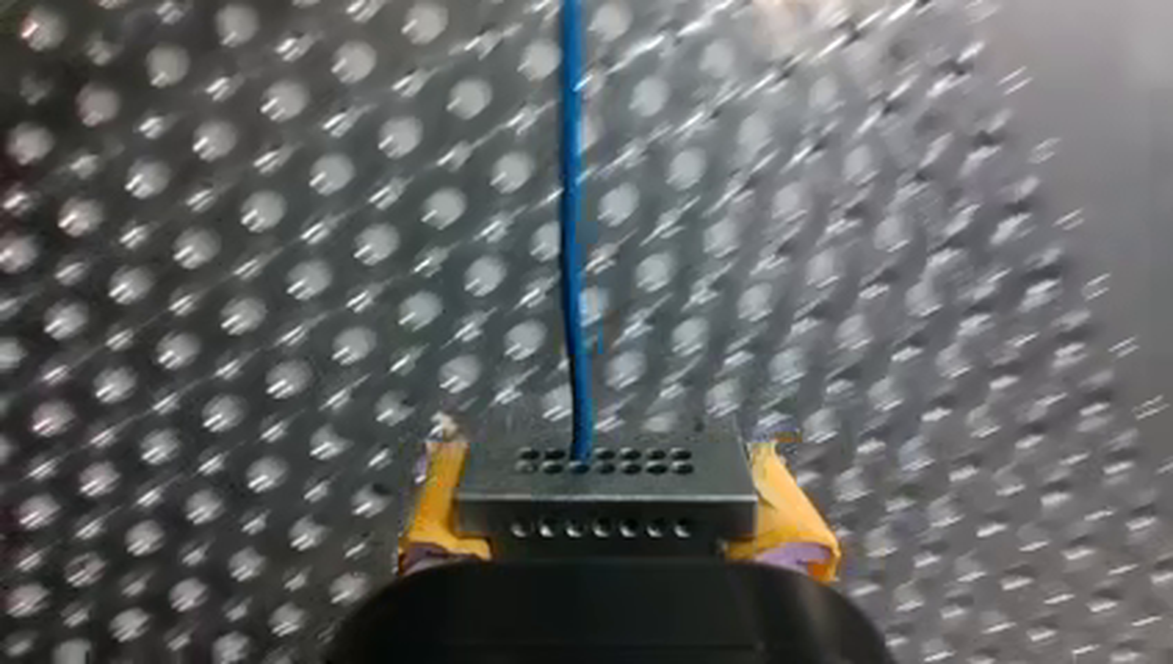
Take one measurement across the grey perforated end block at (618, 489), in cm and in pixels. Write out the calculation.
Real size ≈ 4.0 cm
Edge pixels: (460, 489), (753, 489)
Apparent size = 753 - 460 = 293 px
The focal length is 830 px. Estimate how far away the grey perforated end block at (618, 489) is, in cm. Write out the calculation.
Depth = focal length · real size / apparent size = 830 · 4.0 / 293 = 11.3 cm
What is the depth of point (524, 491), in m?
0.112
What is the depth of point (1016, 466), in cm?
23.4
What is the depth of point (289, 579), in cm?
23.4
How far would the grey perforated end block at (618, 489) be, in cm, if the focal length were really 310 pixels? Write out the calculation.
Depth = focal length · real size / apparent size = 310 · 4.0 / 293 = 4.2 cm
